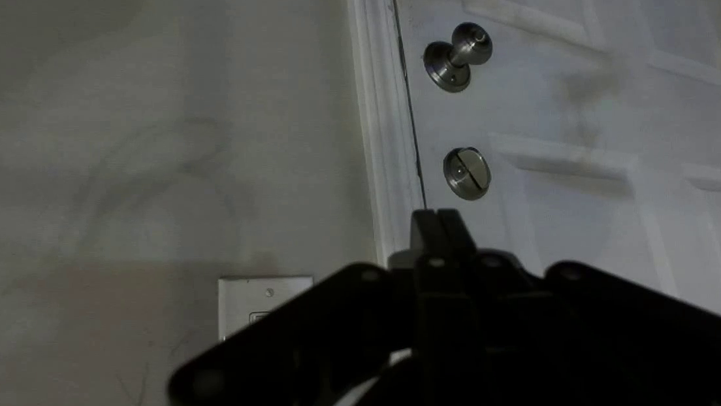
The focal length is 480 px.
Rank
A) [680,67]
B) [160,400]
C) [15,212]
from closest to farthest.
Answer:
[160,400]
[15,212]
[680,67]

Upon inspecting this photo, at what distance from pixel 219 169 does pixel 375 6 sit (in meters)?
0.267

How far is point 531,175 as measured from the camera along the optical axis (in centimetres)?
57.8

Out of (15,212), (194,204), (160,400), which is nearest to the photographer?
(160,400)

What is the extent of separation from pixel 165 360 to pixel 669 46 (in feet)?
2.972

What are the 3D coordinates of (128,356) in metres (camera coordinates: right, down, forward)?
(-0.163, 0.108, 0.335)

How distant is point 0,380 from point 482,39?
0.512 metres

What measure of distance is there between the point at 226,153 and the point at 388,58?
213 mm

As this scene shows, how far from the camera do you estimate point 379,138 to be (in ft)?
1.579

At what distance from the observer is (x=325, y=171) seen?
45.0 centimetres

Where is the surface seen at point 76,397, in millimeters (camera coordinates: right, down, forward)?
(-188, 128, 315)

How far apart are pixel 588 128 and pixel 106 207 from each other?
58.9cm

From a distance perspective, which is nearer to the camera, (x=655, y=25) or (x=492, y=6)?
(x=492, y=6)

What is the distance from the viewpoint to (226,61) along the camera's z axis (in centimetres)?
43.4

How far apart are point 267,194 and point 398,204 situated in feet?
0.433

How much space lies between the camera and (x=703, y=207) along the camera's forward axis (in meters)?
0.717

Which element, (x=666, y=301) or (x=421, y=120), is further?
(x=421, y=120)

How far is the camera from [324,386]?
0.110 meters

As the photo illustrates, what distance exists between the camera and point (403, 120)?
19.81 inches

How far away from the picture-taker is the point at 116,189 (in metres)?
0.363

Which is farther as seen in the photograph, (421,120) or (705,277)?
(705,277)

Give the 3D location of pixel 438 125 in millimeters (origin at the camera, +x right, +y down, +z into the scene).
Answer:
(86, -86, 533)

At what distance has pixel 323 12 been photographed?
0.504 meters
